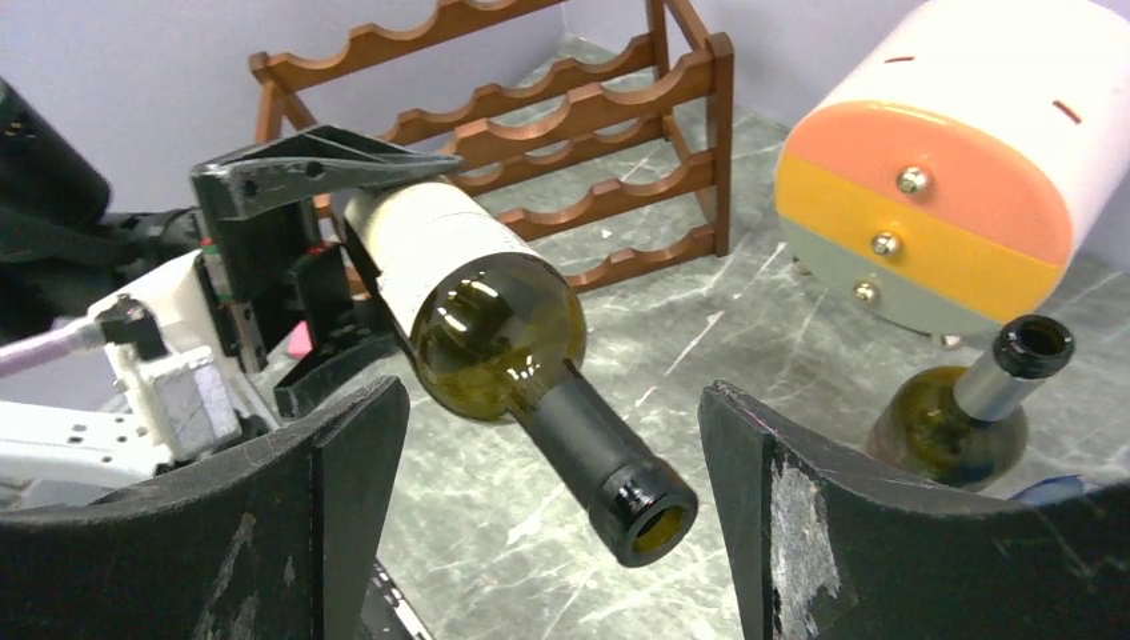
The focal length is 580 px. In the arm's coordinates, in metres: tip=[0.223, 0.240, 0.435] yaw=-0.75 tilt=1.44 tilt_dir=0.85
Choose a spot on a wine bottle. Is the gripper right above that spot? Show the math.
Wine bottle: pixel (484, 306)
Going straight down, the gripper lands at: (579, 436)
Error right in the picture: about -0.039 m
Error up in the picture: about 0.058 m
Picture right, in the arm's axes = (cos(yaw), sin(yaw)) = (cos(-0.75), sin(-0.75)) = (0.732, -0.682)
Picture up, in the arm's axes = (-sin(yaw), cos(yaw)) = (0.682, 0.732)
Move = error right * picture right + error up * picture up = -0.039 * (0.732, -0.682) + 0.058 * (0.682, 0.732) = (0.011, 0.069) m
New position = tip + move = (0.223, 0.240) + (0.011, 0.069) = (0.234, 0.309) m
Distance to move = sqrt(0.011^2 + 0.069^2) = 0.070 m
Lined up (within 0.02 m)? 0.070 >= 0.02, so no
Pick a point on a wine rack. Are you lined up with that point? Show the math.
Wine rack: pixel (598, 107)
Going straight down, the gripper lands at: (579, 436)
Error right in the picture: about -0.010 m, after correcting for the viewing angle (in raw pixels, the point is right of the landing spot)
Error up in the picture: about 0.331 m
Picture right, in the arm's axes = (cos(yaw), sin(yaw)) = (cos(-0.75), sin(-0.75)) = (0.732, -0.682)
Picture up, in the arm's axes = (-sin(yaw), cos(yaw)) = (0.682, 0.732)
Move = error right * picture right + error up * picture up = -0.010 * (0.732, -0.682) + 0.331 * (0.682, 0.732) = (0.218, 0.249) m
New position = tip + move = (0.223, 0.240) + (0.218, 0.249) = (0.441, 0.489) m
Distance to move = sqrt(0.218^2 + 0.249^2) = 0.331 m
Lined up (within 0.02 m)? 0.331 >= 0.02, so no
